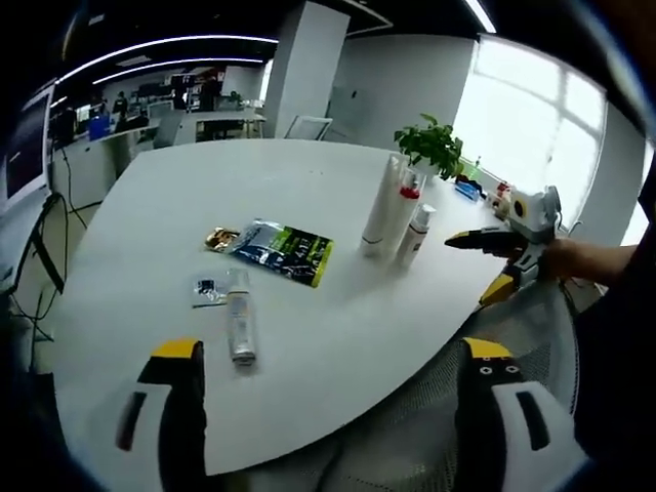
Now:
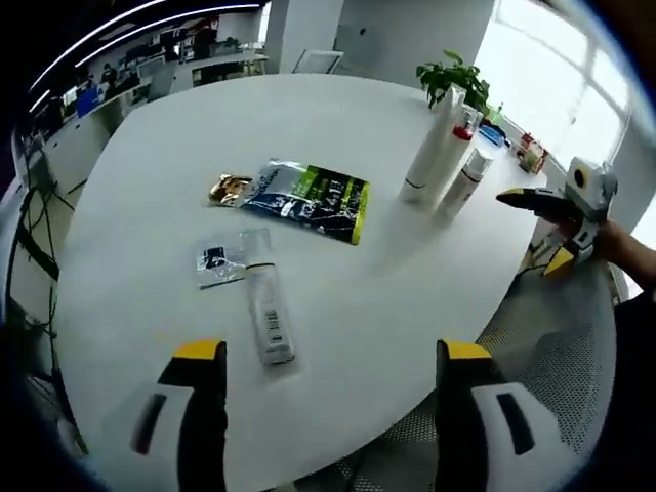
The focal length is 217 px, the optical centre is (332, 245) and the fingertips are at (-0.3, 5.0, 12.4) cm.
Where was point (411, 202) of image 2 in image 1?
[369, 256]
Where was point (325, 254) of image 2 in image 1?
[291, 293]
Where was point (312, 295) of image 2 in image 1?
[276, 321]
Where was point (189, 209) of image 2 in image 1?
[187, 252]
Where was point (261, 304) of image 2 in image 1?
[236, 318]
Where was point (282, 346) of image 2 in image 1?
[248, 349]
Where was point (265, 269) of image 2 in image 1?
[242, 295]
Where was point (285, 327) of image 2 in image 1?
[253, 338]
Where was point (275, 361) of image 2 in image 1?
[241, 357]
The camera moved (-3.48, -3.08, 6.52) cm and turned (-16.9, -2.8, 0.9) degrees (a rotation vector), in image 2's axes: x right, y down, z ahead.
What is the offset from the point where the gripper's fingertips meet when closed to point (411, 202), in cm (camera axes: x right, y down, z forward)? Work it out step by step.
Same point in image 1: (369, 256)
Lens distortion: too large to triangulate
Estimated depth ≈ 31.3 cm
Right of the camera ≈ 12.2 cm
Down from the camera ≈ -6.7 cm
From the fingertips = (right, down, depth) - fingertips = (12.2, -6.7, 31.3) - (-0.3, 5.0, 12.4) = (12.5, -11.7, 18.9) cm
If I closed now, would that point be between the fingertips? no
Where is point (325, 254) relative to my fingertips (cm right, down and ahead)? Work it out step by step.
Same point in image 1: (291, 293)
Lens distortion: small
With the camera's turn undone = (291, 293) rotated by (16.9, 2.8, -0.9) degrees = (303, 229)
Disparity in y = 229 - 254 = -25 px
Pixels from centre = 229 - 245 = -16 px
Depth = (focal length · move down - pixels from centre · move ahead) / disparity = (217 · (-3.08) - (-16) · 6.52) / (-25) = (-668.36 - (-104.32)) / (-25) = -564.04 / (-25) = 22.6 cm
Right of the camera = (x - centre x) · depth / focal length = (325 - 332) · 22.6 / 217 = -0.7 cm
Down from the camera = (y - centre y) · depth / focal length = (254 - 245) · 22.6 / 217 = 0.9 cm
From the fingertips = (right, down, depth) - fingertips = (-0.7, 0.9, 22.6) - (-0.3, 5.0, 12.4) = (-0.4, -4.1, 10.2) cm
If I closed now, would that point be between the fingertips? no
